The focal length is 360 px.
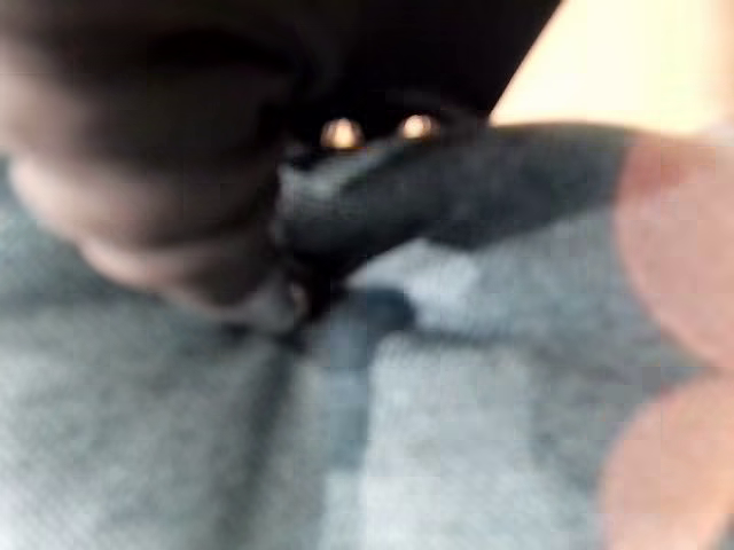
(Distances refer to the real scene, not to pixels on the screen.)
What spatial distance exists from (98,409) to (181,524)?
0.097 feet

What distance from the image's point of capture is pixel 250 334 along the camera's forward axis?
3.50 inches

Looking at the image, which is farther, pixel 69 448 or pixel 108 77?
pixel 69 448

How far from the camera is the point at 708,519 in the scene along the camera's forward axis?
73mm

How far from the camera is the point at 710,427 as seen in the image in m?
0.078

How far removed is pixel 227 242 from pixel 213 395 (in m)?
0.040

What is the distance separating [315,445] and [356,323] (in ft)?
0.104

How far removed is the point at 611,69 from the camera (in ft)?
0.567

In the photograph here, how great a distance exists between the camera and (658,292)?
0.089 meters

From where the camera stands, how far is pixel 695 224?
0.088m

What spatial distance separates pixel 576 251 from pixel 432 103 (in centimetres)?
5.2

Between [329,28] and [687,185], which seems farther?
[687,185]

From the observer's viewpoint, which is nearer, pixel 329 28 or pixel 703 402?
pixel 329 28

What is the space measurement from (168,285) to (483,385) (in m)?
0.073

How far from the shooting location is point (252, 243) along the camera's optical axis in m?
0.067

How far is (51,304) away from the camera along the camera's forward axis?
0.073 m

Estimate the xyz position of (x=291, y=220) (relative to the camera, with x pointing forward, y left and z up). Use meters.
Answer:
(0.087, 0.014, 0.017)

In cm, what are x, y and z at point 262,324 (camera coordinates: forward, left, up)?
(8.7, 2.1, -0.8)

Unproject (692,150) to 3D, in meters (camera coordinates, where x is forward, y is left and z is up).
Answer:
(0.090, -0.085, 0.035)

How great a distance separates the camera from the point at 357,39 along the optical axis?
64 millimetres

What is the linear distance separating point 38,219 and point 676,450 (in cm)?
14.2
